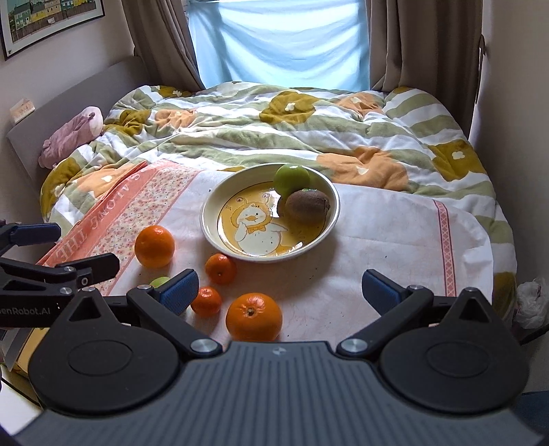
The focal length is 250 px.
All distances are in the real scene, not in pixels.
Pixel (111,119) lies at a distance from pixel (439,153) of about 63in.
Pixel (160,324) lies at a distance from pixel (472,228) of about 16in.
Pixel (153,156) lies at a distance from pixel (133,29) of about 46in.
